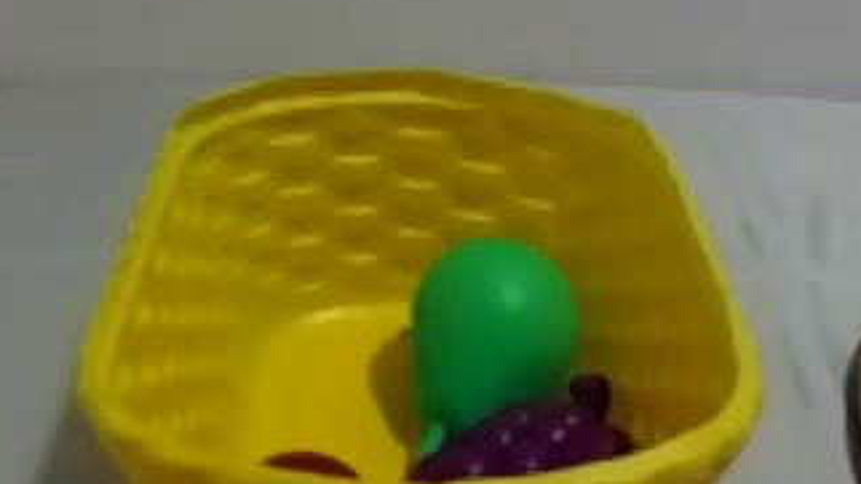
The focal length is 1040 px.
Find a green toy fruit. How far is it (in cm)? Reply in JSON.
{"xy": [496, 324], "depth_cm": 35.1}
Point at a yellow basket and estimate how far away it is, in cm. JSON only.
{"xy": [335, 172], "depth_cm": 41.4}
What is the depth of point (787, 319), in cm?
44.5
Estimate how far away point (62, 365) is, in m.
0.44
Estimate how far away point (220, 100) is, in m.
0.39
